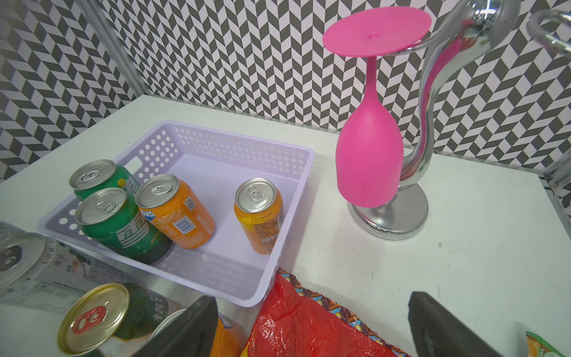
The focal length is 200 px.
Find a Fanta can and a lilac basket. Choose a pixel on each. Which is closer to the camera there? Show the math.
Fanta can: pixel (175, 213), depth: about 26.7 cm
Lilac basket: pixel (235, 139), depth: about 38.4 cm
Depths: 26.7 < 38.4
Answer: Fanta can
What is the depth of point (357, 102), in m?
0.467
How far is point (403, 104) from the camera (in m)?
0.436
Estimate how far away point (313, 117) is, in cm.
52.9
